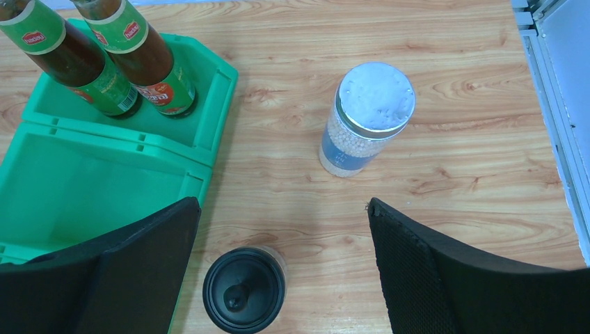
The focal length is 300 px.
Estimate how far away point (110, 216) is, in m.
0.343
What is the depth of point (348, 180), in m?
0.354
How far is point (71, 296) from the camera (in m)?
0.067
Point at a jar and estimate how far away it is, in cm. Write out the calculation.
Pixel: (373, 107)
Opposite edges: (336, 92), (386, 144)
Size in pixels = √((386 − 336)² + (144 − 92)²) = 72 px
Actual size ≈ 5.5 cm
Depth = focal length × actual size / size in pixels = 300 × 5.5 / 72 = 22.9 cm
